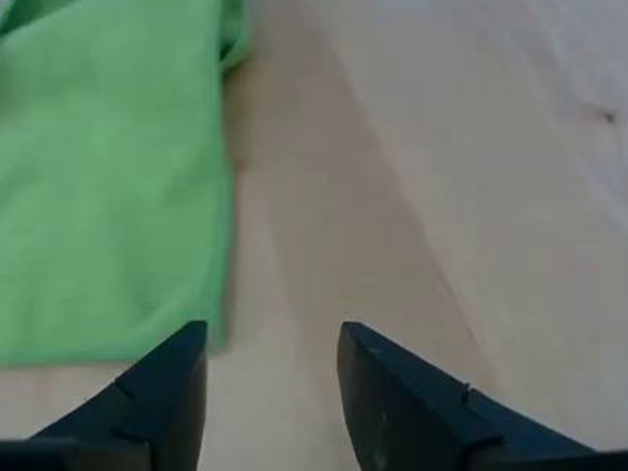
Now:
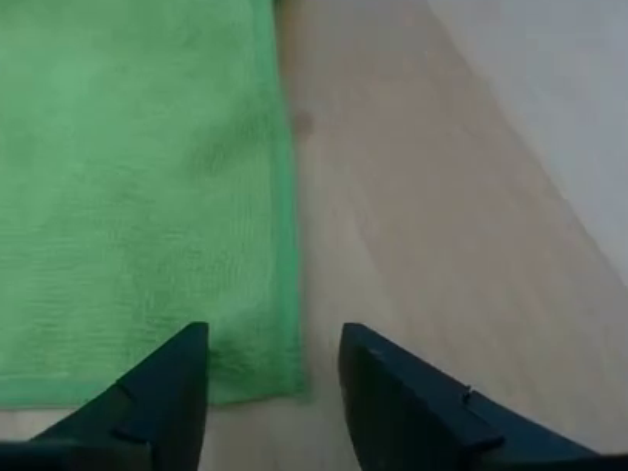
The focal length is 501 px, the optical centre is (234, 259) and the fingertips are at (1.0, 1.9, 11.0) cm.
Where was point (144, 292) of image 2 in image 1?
[134, 287]
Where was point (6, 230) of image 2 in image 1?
[50, 249]
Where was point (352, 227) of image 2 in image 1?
[268, 239]
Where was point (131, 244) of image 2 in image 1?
[126, 256]
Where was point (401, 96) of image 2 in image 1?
[314, 141]
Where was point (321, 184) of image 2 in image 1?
[250, 209]
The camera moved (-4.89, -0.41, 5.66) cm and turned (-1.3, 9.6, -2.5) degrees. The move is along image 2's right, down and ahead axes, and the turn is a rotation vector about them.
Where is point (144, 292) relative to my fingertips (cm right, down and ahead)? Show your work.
In image 1: (134, 287)
Lens distortion: small
Corrected for the turn = (134, 287) rotated by (1.3, -9.6, 2.5) degrees = (42, 270)
Disparity in x = 42 - 144 = -102 px
Pixels from centre = 42 - 234 = -192 px
Depth = (focal length × move right - pixels from centre × move ahead) / disparity = (501 × (-4.89) - (-192) × 5.66) / (-102) = (-2449.89 - (-1086.72)) / (-102) = -1363.17 / (-102) = 13.4 cm
Right of the camera = (x - centre x) × depth / focal length = (144 - 234) × 13.4 / 501 = -2.4 cm
Down from the camera = (y - centre y) × depth / focal length = (292 - 259) × 13.4 / 501 = 0.9 cm
Offset = (right, down, depth) - fingertips = (-2.4, 0.9, 13.4) - (1.0, 1.9, 11.0) = (-3.4, -1.0, 2.4) cm
Is that point where the fingertips would close? no
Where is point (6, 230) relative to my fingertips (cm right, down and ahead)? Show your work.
In image 1: (50, 249)
Lens distortion: small
Corrected for the turn = (50, 249) rotated by (1.3, -9.6, 2.5) degrees = (-52, 226)
Disparity in x = -52 - 6 = -58 px
Pixels from centre = -52 - 234 = -286 px
Depth = (focal length × move right - pixels from centre × move ahead) / disparity = (501 × (-4.89) - (-286) × 5.66) / (-58) = (-2449.89 - (-1618.76)) / (-58) = -831.13 / (-58) = 14.3 cm
Right of the camera = (x - centre x) × depth / focal length = (6 - 234) × 14.3 / 501 = -6.5 cm
Down from the camera = (y - centre y) × depth / focal length = (230 - 259) × 14.3 / 501 = -0.8 cm
Offset = (right, down, depth) - fingertips = (-6.5, -0.8, 14.3) - (1.0, 1.9, 11.0) = (-7.5, -2.7, 3.3) cm
Is that point where the fingertips would close? no
